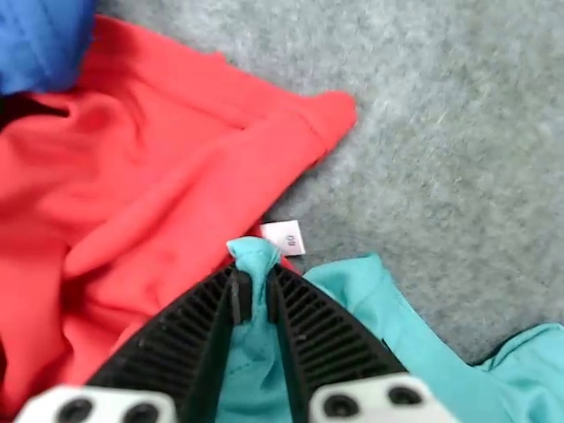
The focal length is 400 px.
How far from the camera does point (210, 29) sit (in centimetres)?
14.8

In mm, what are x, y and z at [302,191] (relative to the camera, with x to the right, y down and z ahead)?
(13, -6, 162)

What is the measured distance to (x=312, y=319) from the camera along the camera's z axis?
0.098 metres

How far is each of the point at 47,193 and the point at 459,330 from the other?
0.173m

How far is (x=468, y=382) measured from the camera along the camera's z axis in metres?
0.158

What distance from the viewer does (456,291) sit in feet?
0.564

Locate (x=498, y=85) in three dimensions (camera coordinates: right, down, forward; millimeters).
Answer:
(86, -46, 153)

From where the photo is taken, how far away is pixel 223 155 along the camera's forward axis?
0.142 metres

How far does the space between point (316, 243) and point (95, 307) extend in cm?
9.1

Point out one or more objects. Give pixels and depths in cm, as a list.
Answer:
- white label (283, 237): 16.4 cm
- teal shirt (415, 344): 15.7 cm
- blue garment (40, 35): 10.7 cm
- red shirt (132, 177): 14.9 cm

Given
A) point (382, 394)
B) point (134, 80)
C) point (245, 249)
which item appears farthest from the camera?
point (134, 80)

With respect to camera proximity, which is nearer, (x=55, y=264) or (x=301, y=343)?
(x=301, y=343)

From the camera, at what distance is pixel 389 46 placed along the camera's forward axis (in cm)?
15.2

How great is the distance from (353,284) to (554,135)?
9.7 cm

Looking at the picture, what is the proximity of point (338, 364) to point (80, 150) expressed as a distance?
113mm

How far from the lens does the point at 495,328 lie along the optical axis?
0.173 metres

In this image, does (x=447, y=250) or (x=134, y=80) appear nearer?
(x=134, y=80)

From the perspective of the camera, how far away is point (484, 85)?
0.153m
